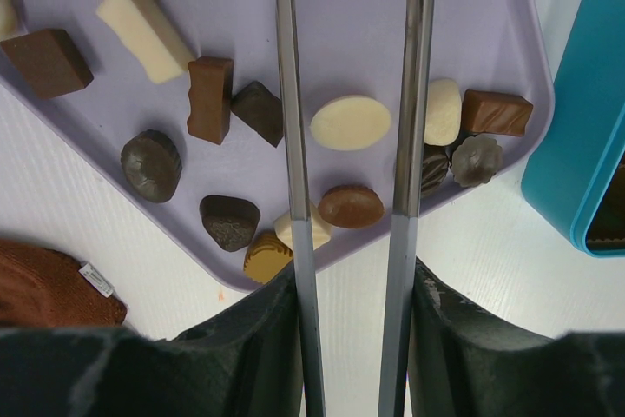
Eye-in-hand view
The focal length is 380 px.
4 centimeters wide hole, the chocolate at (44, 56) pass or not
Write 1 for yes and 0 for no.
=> 1
